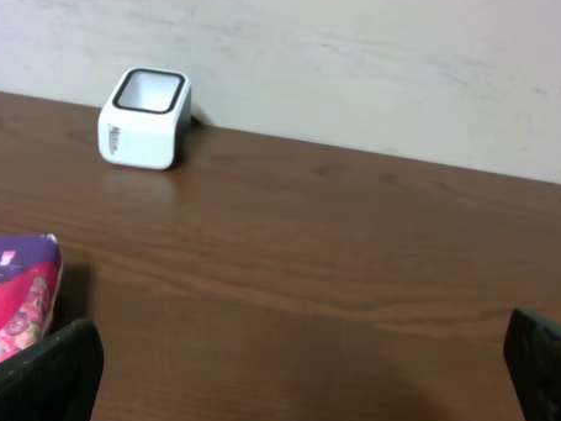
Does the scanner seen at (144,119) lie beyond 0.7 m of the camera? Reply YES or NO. NO
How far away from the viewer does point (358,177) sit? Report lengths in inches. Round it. 21 in
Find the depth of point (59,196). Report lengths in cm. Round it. 42 cm
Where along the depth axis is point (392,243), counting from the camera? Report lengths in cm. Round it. 42 cm
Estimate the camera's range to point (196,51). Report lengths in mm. 562 mm
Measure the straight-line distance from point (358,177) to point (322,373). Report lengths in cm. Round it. 31 cm
